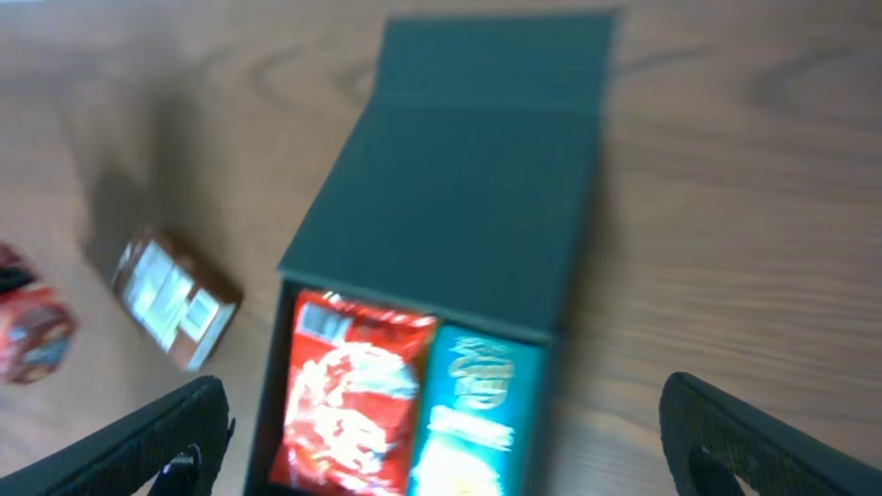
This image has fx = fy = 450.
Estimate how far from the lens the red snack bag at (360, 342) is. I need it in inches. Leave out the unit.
12.3
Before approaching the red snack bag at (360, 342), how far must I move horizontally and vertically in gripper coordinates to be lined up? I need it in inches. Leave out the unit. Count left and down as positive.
(2.1, 4.7)
